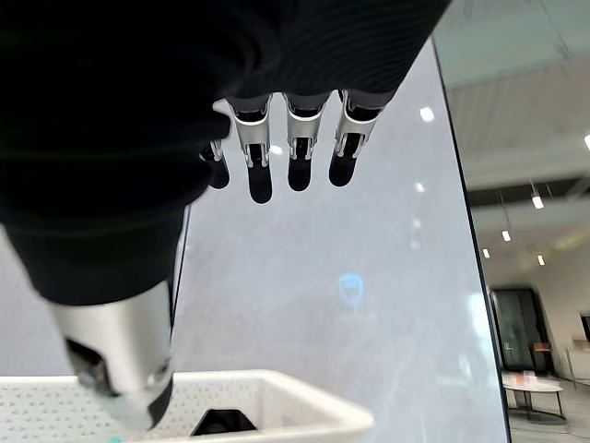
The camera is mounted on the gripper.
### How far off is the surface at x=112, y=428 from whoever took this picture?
About 0.340 meters.

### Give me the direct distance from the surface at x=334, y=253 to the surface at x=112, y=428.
It's about 0.471 meters.

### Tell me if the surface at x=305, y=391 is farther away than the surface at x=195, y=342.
nope

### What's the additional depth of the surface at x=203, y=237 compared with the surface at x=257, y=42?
0.720 meters behind.

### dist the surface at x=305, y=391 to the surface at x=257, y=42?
They're about 0.361 meters apart.

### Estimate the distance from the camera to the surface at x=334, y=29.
0.067 meters from the camera.

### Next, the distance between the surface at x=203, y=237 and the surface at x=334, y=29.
Somewhere around 0.750 meters.

